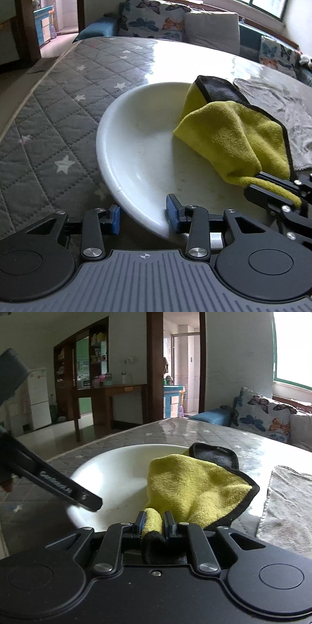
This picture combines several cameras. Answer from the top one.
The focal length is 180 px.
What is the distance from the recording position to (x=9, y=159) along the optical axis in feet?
0.595

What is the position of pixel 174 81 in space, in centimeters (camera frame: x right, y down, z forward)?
(2.7, -10.6, 24.2)

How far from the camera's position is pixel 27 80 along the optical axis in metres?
1.449

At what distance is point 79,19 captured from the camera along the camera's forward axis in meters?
1.347

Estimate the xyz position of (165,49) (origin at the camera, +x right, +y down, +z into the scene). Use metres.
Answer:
(0.032, -0.309, 0.454)

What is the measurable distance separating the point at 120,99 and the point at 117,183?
0.369 feet

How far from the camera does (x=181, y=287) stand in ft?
0.145

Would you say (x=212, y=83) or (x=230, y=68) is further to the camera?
(x=230, y=68)

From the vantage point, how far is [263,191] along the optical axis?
13.9 centimetres

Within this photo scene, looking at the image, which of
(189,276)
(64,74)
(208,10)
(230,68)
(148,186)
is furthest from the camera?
(208,10)

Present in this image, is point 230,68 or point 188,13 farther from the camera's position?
point 188,13

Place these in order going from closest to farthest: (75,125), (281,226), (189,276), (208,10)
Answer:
1. (189,276)
2. (281,226)
3. (75,125)
4. (208,10)

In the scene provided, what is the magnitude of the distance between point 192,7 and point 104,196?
203.9 cm

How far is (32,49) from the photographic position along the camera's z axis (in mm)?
1527

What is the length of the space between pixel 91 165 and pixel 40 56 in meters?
2.540

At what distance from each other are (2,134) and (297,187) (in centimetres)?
38.8

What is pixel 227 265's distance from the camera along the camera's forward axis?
0.051 m

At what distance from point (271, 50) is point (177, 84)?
203.8 cm

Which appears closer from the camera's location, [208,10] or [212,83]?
[212,83]

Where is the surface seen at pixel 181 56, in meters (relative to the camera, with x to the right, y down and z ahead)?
(0.073, -0.271, 0.432)

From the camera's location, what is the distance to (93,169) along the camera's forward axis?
0.193 m

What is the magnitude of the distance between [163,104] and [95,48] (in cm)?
34.4

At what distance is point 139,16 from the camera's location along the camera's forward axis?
1214 millimetres
